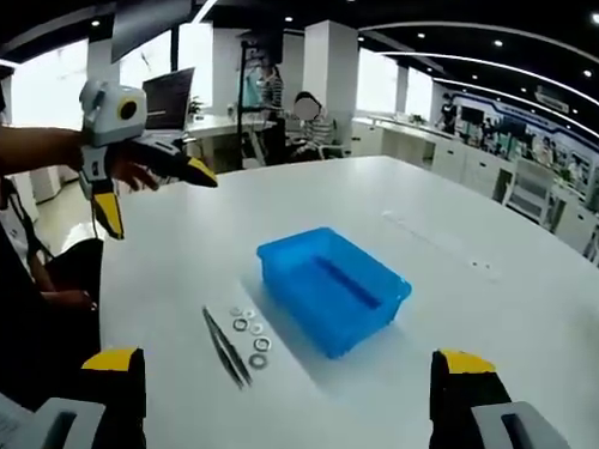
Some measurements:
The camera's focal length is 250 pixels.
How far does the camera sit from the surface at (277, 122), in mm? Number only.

2370

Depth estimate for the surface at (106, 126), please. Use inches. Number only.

7.9

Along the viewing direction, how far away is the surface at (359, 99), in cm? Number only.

458.8

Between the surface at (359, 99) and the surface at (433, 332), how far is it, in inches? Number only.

203.9

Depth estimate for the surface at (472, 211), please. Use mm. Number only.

653

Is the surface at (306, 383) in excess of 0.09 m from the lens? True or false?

true

